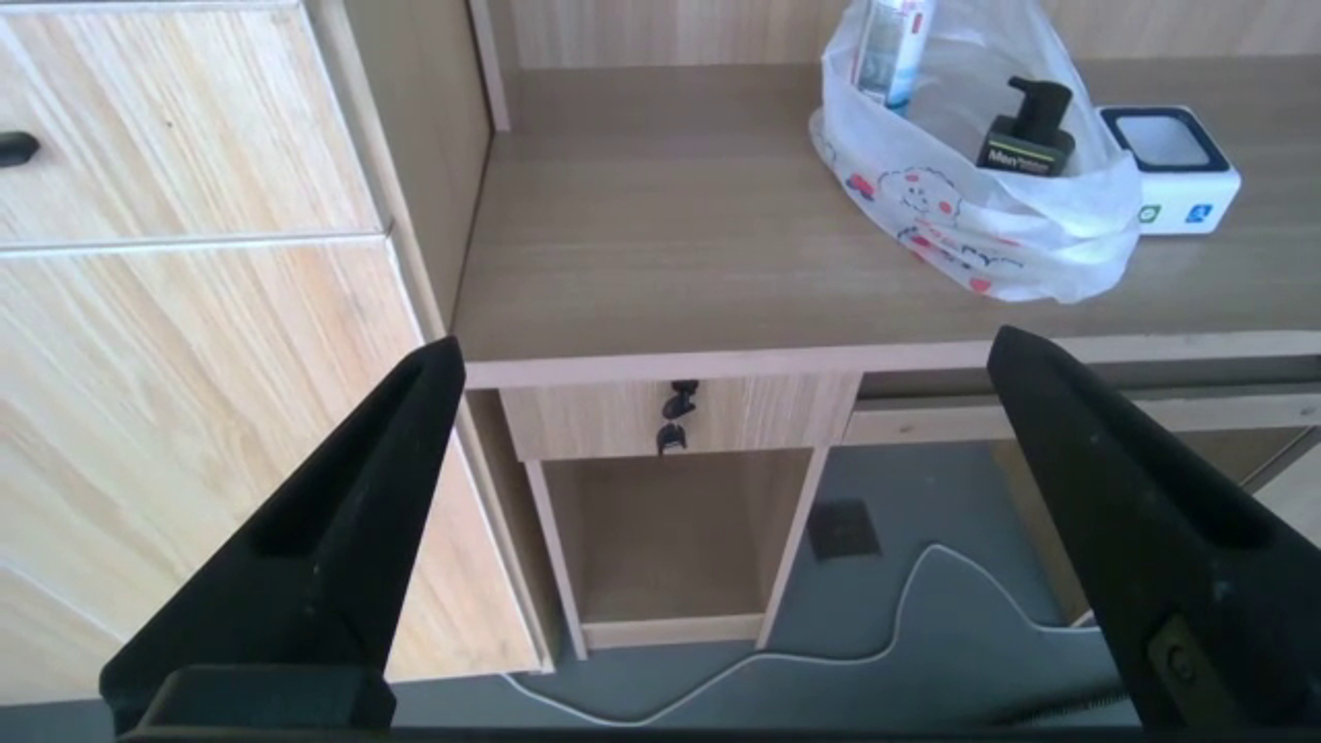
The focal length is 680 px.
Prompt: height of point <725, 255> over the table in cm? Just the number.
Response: 0.0

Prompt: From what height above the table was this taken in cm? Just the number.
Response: 36.2

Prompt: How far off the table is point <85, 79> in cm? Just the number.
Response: 20.0

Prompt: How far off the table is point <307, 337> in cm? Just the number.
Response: 2.9

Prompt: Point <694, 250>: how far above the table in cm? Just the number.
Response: 0.0

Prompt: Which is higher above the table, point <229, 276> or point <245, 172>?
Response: point <245, 172>

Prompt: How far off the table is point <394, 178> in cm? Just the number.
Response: 13.5

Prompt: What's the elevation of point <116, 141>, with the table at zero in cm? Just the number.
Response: 16.9

